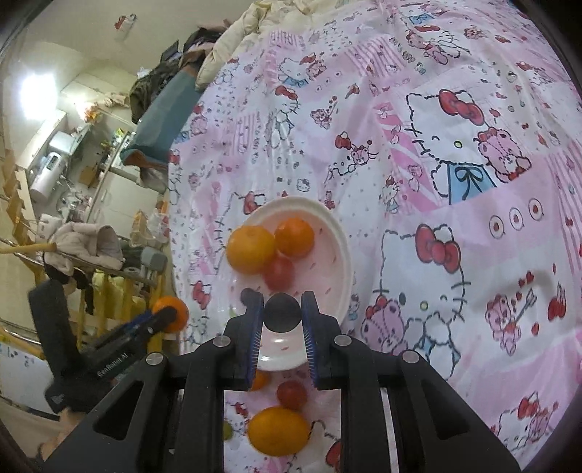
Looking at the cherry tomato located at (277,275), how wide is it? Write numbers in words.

Three centimetres.

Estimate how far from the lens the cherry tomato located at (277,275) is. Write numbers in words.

Twenty-four centimetres.

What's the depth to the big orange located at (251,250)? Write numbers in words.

Twenty-five centimetres.

